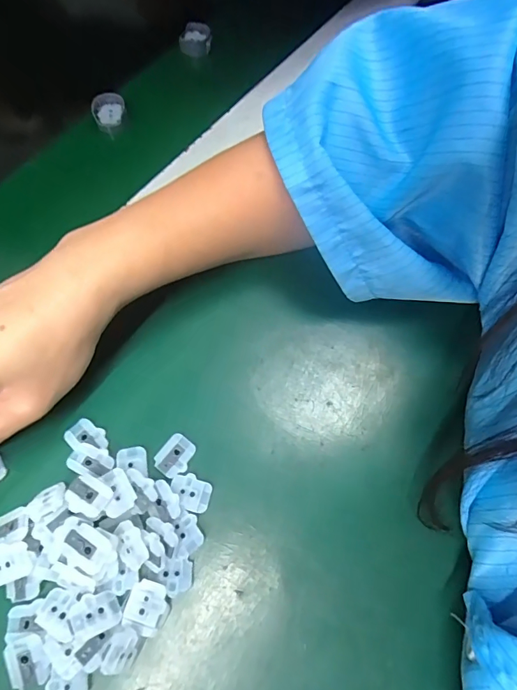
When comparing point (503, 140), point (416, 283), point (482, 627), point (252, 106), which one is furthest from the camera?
point (252, 106)

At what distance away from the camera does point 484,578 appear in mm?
182

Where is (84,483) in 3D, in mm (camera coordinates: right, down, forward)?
(-85, 68, 206)

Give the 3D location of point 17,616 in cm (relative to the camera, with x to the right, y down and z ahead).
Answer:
(-11.3, 12.7, 19.7)

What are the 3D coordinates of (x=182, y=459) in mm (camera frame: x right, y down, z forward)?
(-41, 62, 227)

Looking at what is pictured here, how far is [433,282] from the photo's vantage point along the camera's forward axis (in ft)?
0.78

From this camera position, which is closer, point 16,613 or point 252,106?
point 16,613

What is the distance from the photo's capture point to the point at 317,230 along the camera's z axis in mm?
220

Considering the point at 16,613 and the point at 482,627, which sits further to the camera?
the point at 16,613

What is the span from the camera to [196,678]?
193mm

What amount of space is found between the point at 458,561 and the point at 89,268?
0.23 metres

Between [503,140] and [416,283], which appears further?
[416,283]

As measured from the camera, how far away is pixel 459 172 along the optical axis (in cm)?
19.6

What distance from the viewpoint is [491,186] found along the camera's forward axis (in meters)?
0.19

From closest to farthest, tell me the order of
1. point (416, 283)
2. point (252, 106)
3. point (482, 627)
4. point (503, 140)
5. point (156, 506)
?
point (482, 627) → point (503, 140) → point (156, 506) → point (416, 283) → point (252, 106)

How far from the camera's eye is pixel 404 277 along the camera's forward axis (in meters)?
0.23

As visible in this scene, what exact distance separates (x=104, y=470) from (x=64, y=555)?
0.138ft

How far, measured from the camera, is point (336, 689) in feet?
0.63

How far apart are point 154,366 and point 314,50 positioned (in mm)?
285

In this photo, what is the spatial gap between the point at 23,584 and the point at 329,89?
0.28 meters

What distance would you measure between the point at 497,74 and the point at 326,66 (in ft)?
0.27

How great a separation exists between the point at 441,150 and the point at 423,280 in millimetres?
68

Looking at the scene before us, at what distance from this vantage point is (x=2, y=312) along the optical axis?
183 mm
